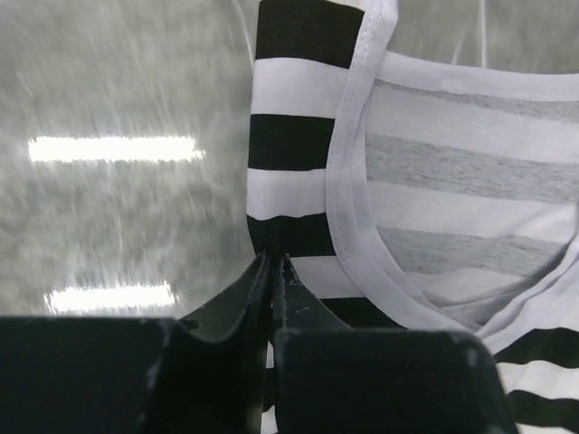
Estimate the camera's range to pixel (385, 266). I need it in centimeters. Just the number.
15.9
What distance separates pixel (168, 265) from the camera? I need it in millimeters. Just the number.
148
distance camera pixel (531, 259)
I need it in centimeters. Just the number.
17.1
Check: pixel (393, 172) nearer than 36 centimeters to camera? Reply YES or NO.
YES
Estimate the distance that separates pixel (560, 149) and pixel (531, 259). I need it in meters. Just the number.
0.053
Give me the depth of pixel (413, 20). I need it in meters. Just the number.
0.141
